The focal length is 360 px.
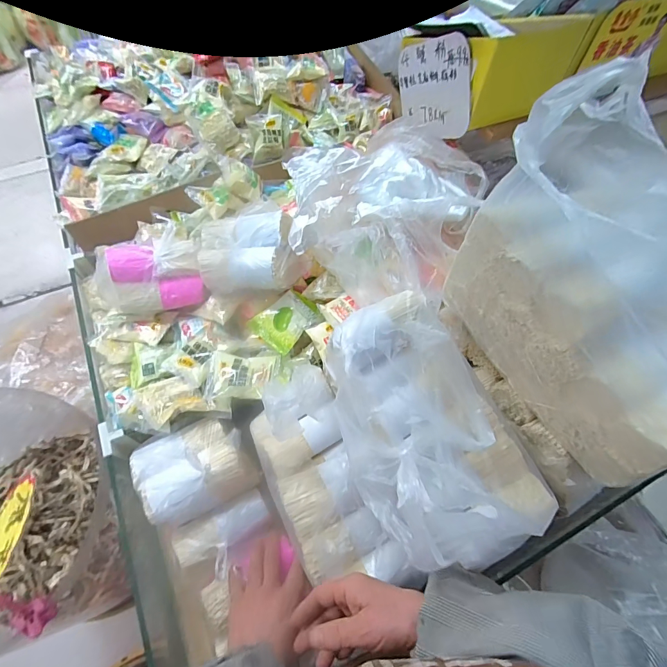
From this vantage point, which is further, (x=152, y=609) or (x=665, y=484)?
(x=665, y=484)

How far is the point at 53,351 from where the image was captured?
1.057 m

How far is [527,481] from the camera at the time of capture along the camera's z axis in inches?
16.14

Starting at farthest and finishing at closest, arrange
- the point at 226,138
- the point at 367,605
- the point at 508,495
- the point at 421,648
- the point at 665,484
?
the point at 665,484 → the point at 226,138 → the point at 508,495 → the point at 367,605 → the point at 421,648

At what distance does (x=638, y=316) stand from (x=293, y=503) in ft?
1.319

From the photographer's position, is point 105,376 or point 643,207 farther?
point 105,376

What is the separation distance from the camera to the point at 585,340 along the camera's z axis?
344 millimetres

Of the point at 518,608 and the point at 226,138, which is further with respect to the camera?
the point at 226,138

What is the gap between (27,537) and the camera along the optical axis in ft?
2.463

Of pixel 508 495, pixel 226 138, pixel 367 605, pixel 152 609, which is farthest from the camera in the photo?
pixel 152 609

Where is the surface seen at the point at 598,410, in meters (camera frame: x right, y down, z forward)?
(0.270, 0.079, 0.368)

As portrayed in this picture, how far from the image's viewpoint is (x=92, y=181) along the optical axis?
0.769 meters

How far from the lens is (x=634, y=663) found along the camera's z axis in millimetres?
287

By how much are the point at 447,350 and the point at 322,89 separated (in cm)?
73.5

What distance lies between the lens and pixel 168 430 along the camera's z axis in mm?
558

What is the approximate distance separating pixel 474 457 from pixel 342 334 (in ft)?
0.702

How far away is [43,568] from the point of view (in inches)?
28.95

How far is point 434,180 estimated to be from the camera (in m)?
0.617

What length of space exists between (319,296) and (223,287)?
0.511ft

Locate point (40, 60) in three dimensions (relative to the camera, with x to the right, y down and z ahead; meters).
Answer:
(-0.848, -0.791, 1.045)

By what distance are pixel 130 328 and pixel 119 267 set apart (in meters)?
0.099

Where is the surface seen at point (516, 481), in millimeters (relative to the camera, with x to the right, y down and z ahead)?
(207, 168, 410)
